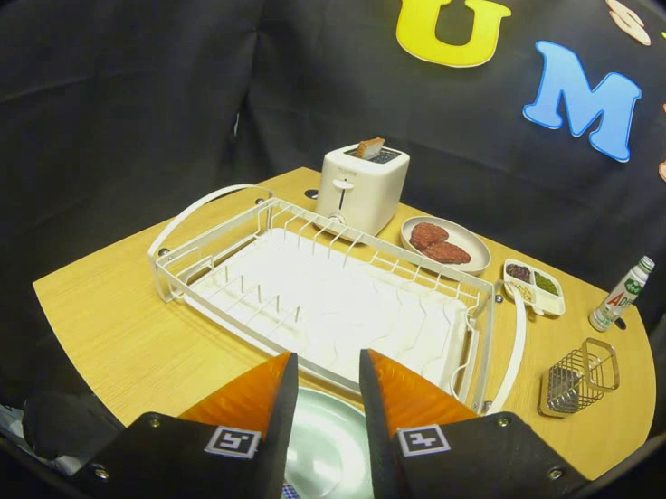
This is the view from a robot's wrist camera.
**Looking at this photo, what's the depth of the light wooden tabletop located at (127, 336)?**
approx. 28.2 centimetres

**Looking at this photo, what's the depth of the surface at (445, 110)?**
approx. 70.3 centimetres

**Looking at this photo, what's the depth of the surface at (171, 176)?**
approx. 80.2 centimetres

**Looking at this photo, what's the depth of the surface at (126, 156)?**
approx. 63.9 centimetres

**Looking at this photo, what's the depth of the surface at (305, 147)?**
approx. 92.2 centimetres

**Looking at this photo, what's the depth of the surface at (233, 35)?**
approx. 66.9 centimetres

